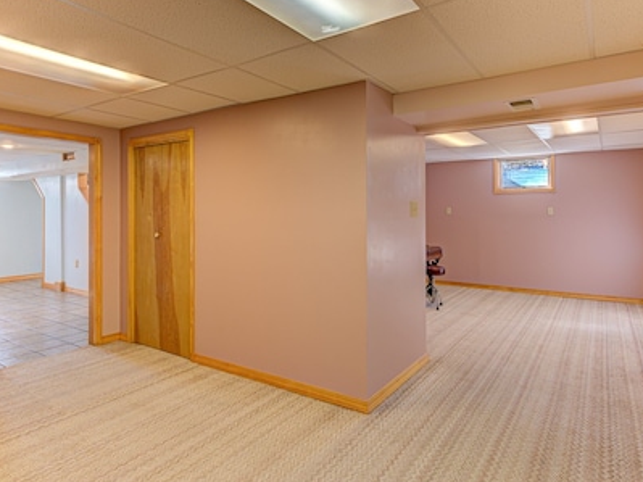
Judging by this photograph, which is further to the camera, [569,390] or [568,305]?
[568,305]

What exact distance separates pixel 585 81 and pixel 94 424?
366cm

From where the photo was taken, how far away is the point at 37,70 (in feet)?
8.39

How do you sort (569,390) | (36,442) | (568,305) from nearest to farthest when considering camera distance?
(36,442)
(569,390)
(568,305)

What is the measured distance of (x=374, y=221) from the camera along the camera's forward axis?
288 centimetres

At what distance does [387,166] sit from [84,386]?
285cm

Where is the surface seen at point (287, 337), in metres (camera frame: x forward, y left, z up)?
(3.22, 0.25, -0.72)

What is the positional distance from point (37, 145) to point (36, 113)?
63.2 inches

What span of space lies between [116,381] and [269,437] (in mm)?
1558

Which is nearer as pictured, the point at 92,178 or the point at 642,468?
the point at 642,468

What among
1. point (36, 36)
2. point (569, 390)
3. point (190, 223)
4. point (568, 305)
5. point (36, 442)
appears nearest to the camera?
point (36, 36)

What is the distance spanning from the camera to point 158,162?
13.4ft

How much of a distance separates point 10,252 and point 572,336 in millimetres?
9694

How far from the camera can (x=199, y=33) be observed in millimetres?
1962

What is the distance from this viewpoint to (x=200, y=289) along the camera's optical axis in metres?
3.76

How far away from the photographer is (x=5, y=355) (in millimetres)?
4087

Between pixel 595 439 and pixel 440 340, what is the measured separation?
75.8 inches

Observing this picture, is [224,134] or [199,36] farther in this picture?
[224,134]

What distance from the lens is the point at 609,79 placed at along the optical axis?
2.26 m

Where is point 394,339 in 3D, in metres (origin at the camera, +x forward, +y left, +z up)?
(3.18, -0.55, -0.73)

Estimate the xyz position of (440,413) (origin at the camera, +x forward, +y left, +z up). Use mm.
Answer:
(2824, -794, -1127)

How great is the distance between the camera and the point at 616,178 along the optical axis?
588cm

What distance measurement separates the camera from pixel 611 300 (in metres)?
5.95
